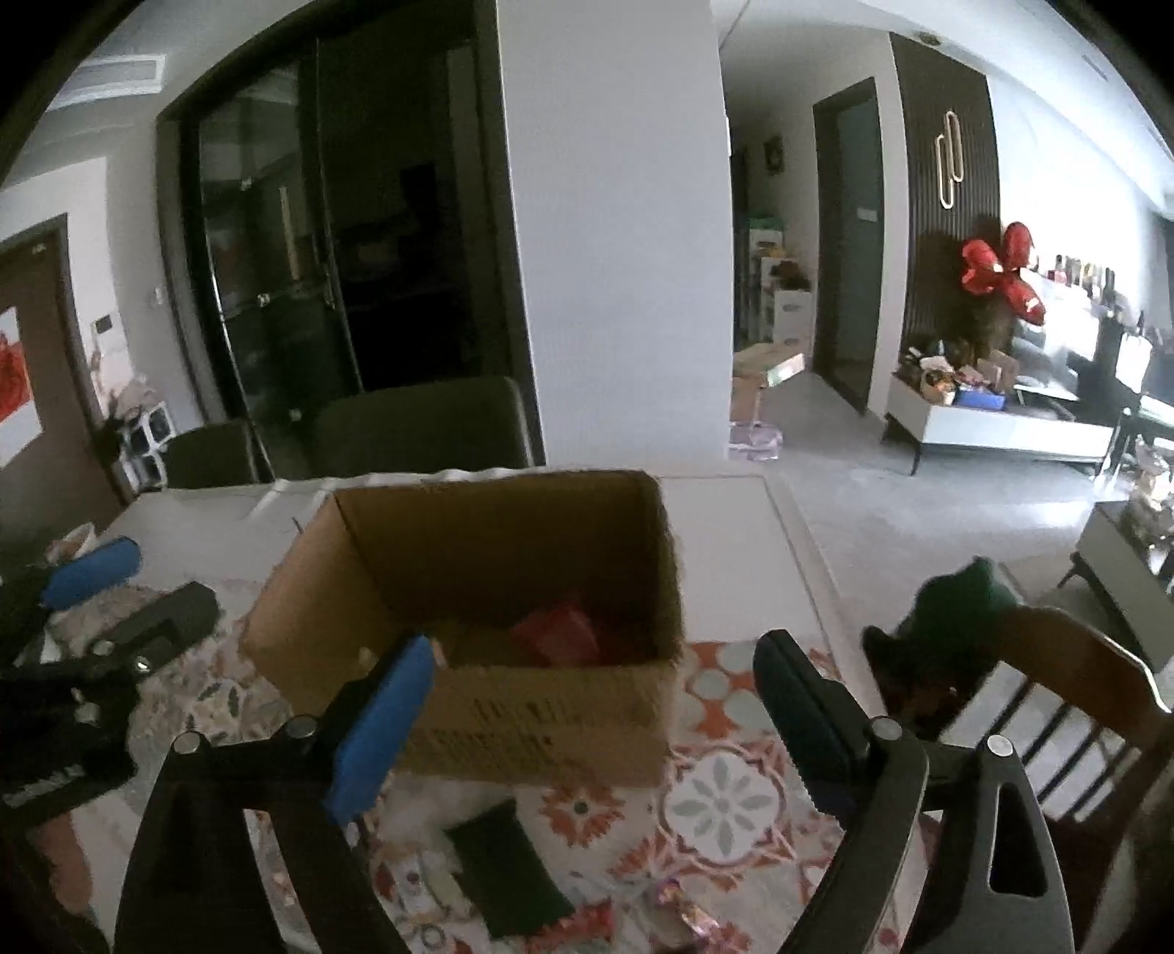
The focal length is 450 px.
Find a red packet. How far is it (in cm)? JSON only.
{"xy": [559, 630], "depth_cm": 31.5}
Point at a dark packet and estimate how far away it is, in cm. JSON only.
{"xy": [507, 872], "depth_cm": 19.6}
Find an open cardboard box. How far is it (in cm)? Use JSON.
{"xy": [541, 726], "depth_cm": 19.3}
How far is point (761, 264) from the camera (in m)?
3.075
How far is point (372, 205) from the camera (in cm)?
114.4
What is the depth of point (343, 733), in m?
0.068
